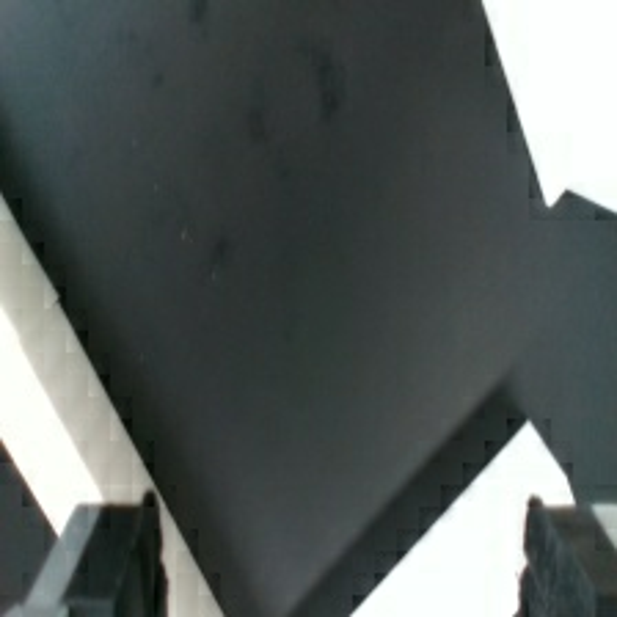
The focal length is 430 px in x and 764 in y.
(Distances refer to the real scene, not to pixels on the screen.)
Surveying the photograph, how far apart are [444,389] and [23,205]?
188 millimetres

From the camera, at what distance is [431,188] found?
18.7cm

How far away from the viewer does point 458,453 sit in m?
0.209

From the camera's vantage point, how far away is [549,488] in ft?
0.702

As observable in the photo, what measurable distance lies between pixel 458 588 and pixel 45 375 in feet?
0.638

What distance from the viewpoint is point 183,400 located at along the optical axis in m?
0.197

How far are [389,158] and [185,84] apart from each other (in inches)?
3.35

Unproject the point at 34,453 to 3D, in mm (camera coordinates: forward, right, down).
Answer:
(165, -105, 32)

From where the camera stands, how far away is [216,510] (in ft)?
0.679

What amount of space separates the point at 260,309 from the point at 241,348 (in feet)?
0.044

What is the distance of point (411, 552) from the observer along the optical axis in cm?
21.6

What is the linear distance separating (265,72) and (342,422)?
0.094 metres

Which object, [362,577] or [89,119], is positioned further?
[362,577]

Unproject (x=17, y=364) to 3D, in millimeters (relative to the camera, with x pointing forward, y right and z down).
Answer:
(159, -108, 13)

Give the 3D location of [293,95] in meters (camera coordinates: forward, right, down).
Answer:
(0.178, -0.008, -0.048)

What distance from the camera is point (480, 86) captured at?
18.1 cm

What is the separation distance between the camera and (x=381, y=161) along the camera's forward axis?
0.604 ft

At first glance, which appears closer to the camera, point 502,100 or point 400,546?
point 502,100

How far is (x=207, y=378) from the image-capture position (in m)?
0.196

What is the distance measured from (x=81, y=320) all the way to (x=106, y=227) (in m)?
0.027

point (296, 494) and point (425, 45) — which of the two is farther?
point (296, 494)
